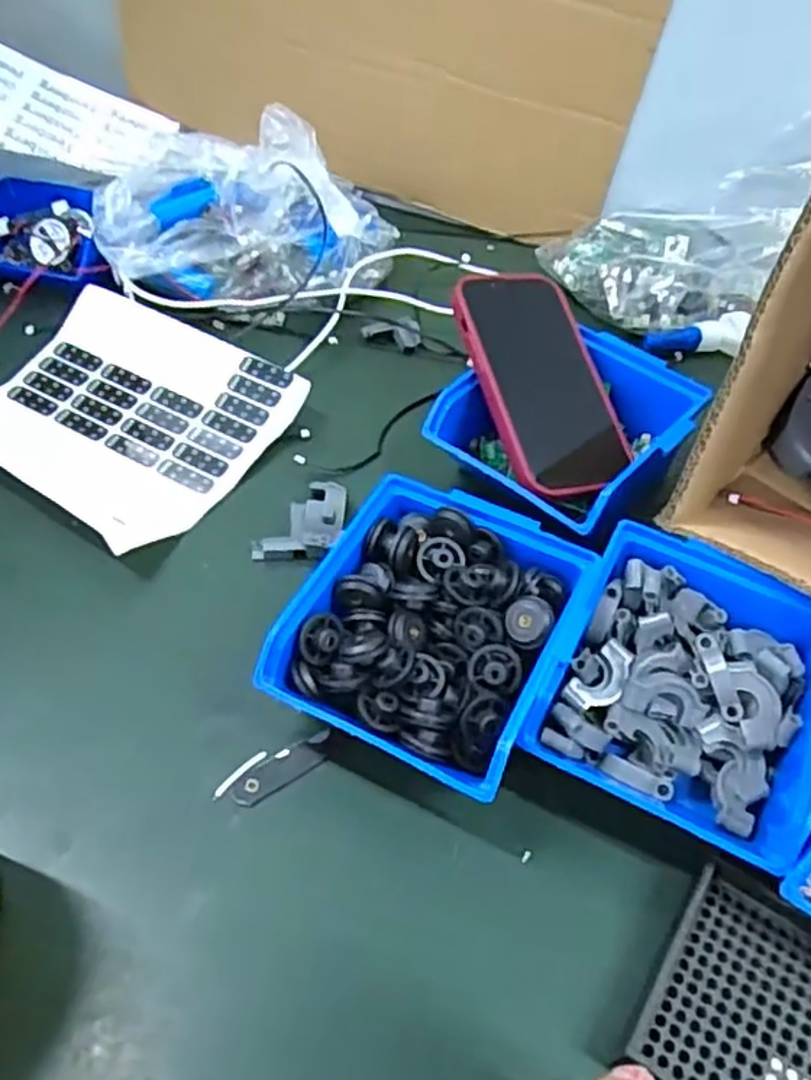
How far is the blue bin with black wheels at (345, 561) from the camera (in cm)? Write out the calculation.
Endpoints: (310, 573), (544, 685)
True size ≈ 12.6 cm
Size in pixels = √((544 - 310)² + (685 - 573)²) = 259 px
Focal length ≈ 810 px
Distance = focal length × true size / size in pixels = 810 × 12.6 / 259 = 39.4 cm
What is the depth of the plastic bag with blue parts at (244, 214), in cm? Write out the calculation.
Endpoints: (94, 231), (397, 231)
True size ≈ 21.7 cm
Size in pixels = 397 - 94 = 303 px
Distance = focal length × true size / size in pixels = 810 × 21.7 / 303 = 58.0 cm
